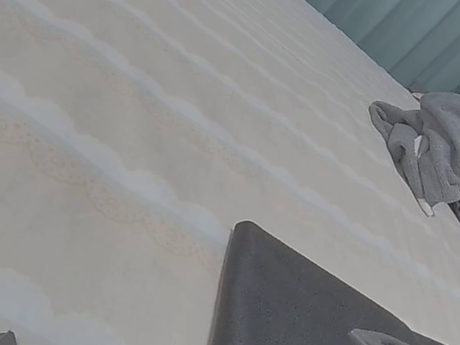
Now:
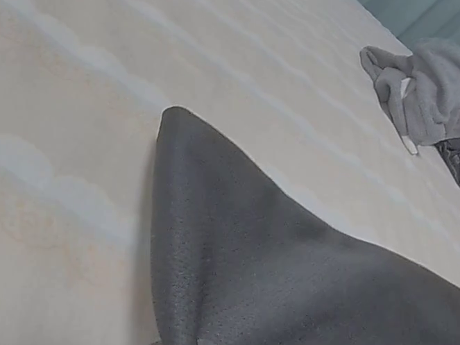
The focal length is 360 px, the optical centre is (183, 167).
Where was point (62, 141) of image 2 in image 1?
[129, 309]
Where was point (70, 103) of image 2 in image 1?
[130, 256]
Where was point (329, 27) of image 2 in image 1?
[340, 83]
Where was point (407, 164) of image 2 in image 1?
[426, 229]
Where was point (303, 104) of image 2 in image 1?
[335, 191]
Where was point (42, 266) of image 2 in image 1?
out of view
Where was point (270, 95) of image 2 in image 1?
[307, 190]
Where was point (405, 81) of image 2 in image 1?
[417, 140]
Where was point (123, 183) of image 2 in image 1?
[194, 344]
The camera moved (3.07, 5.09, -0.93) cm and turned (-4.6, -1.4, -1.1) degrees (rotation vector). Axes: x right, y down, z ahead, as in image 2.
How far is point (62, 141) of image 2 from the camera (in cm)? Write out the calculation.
In image 1: (129, 309)
Lens distortion: too large to triangulate
Depth by eye ~ 13.8 cm
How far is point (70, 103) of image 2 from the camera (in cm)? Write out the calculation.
In image 1: (130, 256)
Lens distortion: small
Corrected for the turn = (130, 256) rotated by (4.6, 1.4, 1.1) degrees = (138, 225)
Parallax in y = 225 - 103 = 122 px
Pixels from centre = 225 - 167 = 58 px
Depth = (focal length * move down - pixels from centre * move ahead) / parallax = (360 * 5.09 - 58 * (-0.93)) / 122 = (1832.4 - (-53.94)) / 122 = 1886.34 / 122 = 15.5 cm
